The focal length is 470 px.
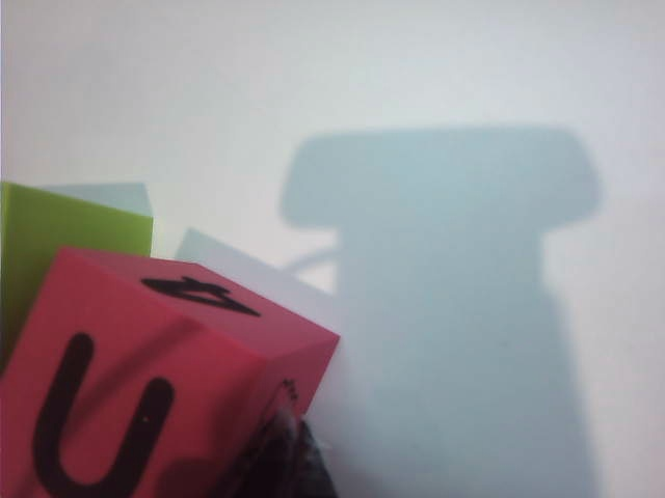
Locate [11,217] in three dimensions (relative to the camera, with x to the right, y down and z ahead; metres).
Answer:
(-0.071, -0.007, 0.103)

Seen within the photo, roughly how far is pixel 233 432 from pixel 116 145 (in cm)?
11.3

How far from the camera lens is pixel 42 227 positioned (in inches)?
4.34

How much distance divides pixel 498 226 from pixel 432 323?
0.097 feet

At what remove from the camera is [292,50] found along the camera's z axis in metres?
0.140

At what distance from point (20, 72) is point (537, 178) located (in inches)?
6.92

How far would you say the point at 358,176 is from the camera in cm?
13.0

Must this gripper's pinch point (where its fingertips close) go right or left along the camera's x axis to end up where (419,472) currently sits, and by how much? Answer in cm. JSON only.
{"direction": "right", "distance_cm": 2.9}

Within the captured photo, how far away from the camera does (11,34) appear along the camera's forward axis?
17.1 centimetres

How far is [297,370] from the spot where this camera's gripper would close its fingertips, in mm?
12

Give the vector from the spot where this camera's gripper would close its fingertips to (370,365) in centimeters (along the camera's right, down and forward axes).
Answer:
(1.7, -0.6, 2.8)

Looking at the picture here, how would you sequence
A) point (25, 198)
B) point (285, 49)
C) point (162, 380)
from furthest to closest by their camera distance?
point (285, 49)
point (25, 198)
point (162, 380)

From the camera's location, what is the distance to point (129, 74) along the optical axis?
155 millimetres

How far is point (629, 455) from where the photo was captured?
0.349 feet

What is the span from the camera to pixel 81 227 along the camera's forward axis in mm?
121

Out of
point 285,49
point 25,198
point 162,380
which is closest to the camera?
point 162,380

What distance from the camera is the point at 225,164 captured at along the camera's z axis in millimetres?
142

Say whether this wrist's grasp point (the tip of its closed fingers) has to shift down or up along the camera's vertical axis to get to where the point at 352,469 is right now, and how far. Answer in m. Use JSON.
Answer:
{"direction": "down", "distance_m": 0.020}

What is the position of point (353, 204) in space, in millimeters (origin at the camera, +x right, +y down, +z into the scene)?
(4, -12, 130)

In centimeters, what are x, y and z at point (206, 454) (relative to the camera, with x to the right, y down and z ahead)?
(-2.1, 3.3, 7.6)

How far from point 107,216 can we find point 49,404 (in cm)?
5.9

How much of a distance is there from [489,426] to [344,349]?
0.040 meters

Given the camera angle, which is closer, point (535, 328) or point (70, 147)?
point (535, 328)

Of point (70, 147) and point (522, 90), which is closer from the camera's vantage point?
point (522, 90)

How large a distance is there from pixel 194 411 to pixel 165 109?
0.105m

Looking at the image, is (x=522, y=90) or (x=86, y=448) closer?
(x=86, y=448)

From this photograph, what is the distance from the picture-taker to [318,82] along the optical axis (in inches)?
5.39
